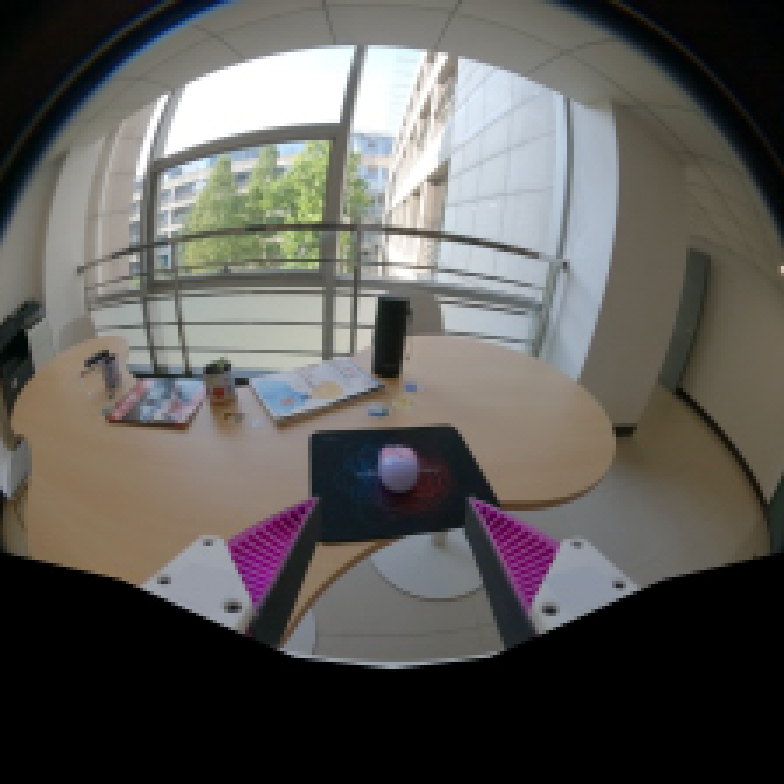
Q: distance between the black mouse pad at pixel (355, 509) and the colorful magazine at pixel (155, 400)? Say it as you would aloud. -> twenty-three inches
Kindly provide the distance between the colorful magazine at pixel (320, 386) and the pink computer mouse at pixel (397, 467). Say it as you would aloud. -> thirteen inches
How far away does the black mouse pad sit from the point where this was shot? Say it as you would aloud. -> seventeen inches
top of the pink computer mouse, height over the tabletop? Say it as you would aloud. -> two inches
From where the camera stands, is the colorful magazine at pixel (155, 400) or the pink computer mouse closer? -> the pink computer mouse
